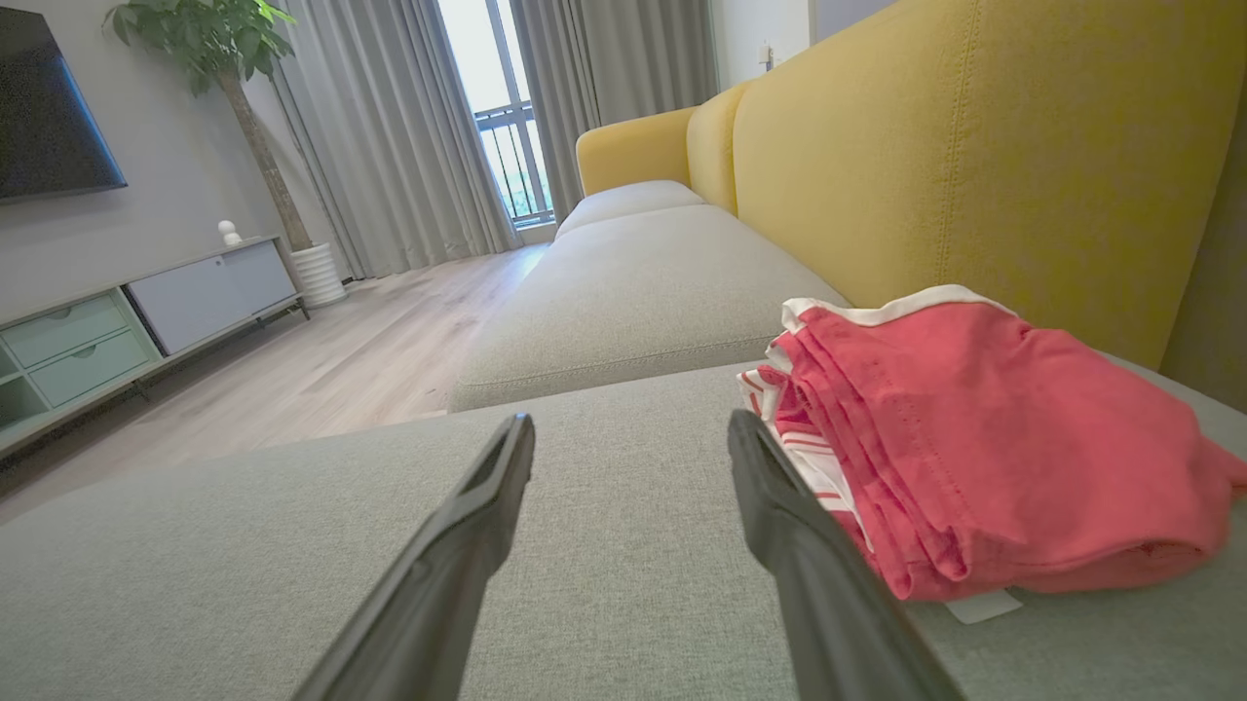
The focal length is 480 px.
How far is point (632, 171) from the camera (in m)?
2.57
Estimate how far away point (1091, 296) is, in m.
0.49
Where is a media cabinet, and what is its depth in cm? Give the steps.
Location: (145, 311)
Edges: (110, 285), (151, 374)
Span in pixels = √((151 - 110)² + (374 - 285)²) = 98 px
True span ≈ 36.1 cm
Depth = focal length · true span / span in pixels = 480 · 36.1 / 98 = 176.8 cm
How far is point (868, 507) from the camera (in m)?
0.20
